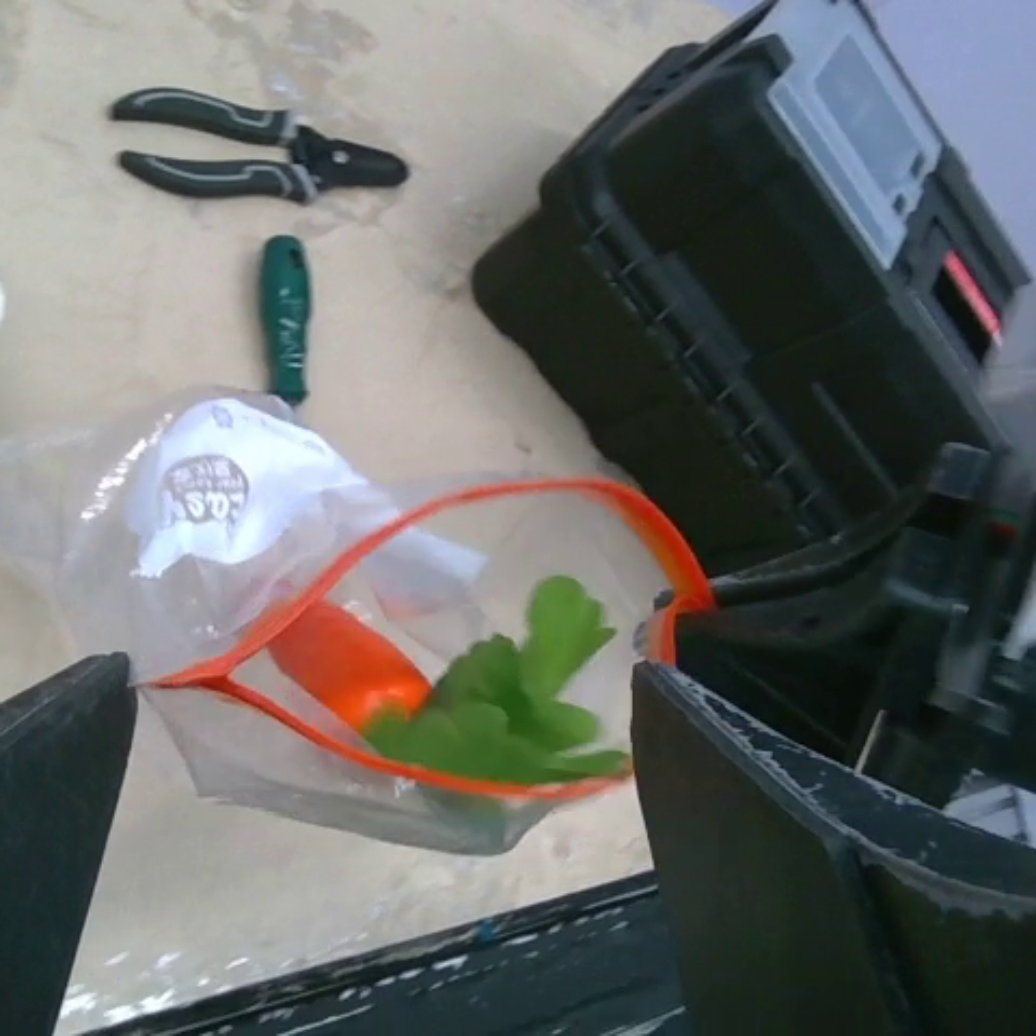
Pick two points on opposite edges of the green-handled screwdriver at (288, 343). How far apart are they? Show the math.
Real size ≈ 8.5 cm
Opposite edges: (280, 236), (294, 403)
Apparent size = √((294 − 280)² + (403 − 236)²) = 168 px
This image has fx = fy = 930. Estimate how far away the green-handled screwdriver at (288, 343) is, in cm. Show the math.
Depth = focal length × real size ÷ apparent size = 930 × 8.5 ÷ 168 = 47.1 cm
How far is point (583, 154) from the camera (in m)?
0.48
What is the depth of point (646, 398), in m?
0.54
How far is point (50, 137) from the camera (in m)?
0.44
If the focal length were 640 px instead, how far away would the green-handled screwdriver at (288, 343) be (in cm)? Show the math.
Depth = focal length × real size ÷ apparent size = 640 × 8.5 ÷ 168 = 32.4 cm
